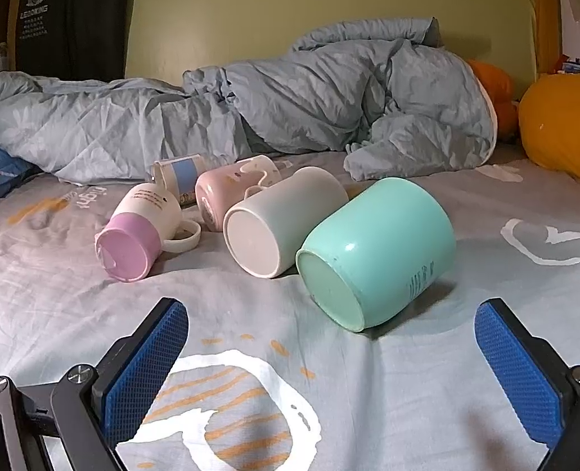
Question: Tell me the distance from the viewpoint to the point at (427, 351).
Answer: 204 millimetres

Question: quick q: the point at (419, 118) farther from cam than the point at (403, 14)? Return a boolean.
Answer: False

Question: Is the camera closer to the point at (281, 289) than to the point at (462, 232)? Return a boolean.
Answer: True

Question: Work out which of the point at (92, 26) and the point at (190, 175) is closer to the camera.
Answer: The point at (190, 175)

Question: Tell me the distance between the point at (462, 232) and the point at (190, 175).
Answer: 392 millimetres

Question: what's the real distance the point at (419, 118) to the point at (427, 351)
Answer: 551 millimetres

